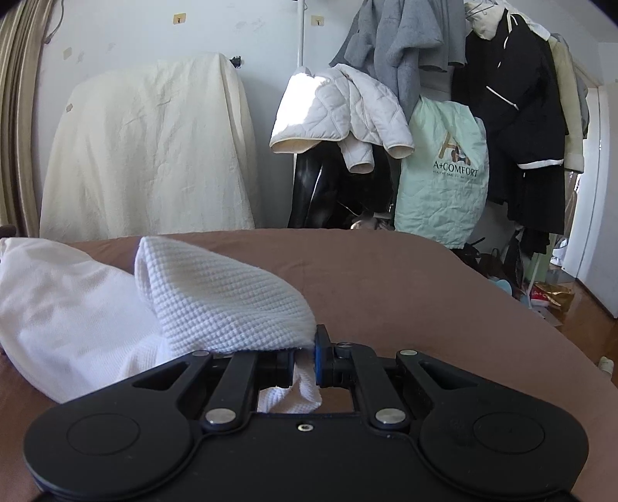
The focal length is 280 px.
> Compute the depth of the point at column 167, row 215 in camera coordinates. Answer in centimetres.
81.4 centimetres.
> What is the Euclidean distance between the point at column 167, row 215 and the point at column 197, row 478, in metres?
0.901 metres.
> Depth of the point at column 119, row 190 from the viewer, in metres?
0.729 metres.
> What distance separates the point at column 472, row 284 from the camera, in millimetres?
469 millimetres.
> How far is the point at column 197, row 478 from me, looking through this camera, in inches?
1.5 inches.
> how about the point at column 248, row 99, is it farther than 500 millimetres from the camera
Yep.
